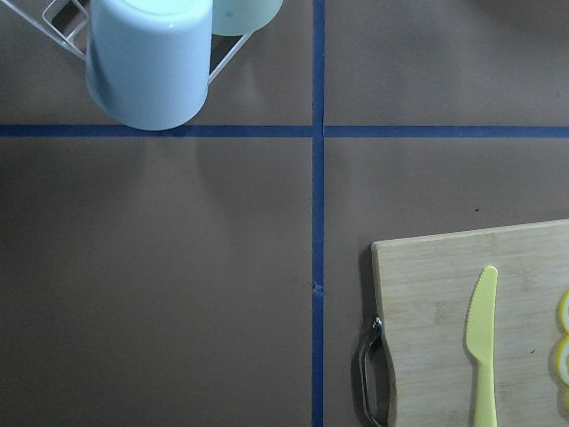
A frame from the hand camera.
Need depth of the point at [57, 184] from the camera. 36.1 centimetres
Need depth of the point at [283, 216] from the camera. 37.5 centimetres
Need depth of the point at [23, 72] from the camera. 35.4 centimetres
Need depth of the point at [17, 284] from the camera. 36.3 centimetres
